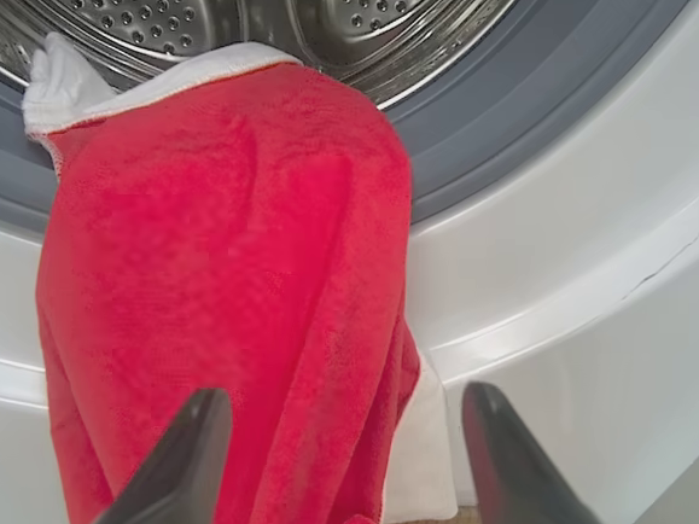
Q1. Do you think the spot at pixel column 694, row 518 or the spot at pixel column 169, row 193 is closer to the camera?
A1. the spot at pixel column 169, row 193

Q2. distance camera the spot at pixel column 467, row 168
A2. 23.0 cm

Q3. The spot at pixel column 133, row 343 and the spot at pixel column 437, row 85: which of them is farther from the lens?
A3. the spot at pixel column 437, row 85

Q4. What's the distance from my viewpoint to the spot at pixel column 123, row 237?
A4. 20.2 cm

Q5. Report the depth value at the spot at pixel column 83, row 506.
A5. 22.1 cm

